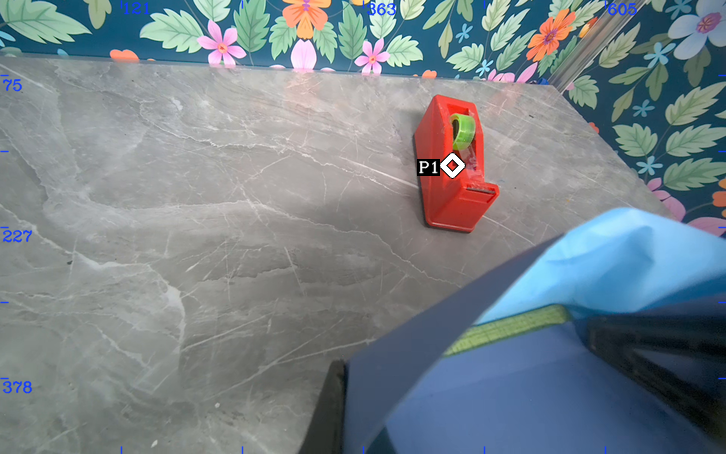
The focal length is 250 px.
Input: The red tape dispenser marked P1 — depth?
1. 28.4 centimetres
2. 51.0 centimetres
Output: 1
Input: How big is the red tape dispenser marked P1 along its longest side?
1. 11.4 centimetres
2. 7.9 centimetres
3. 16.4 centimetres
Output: 3
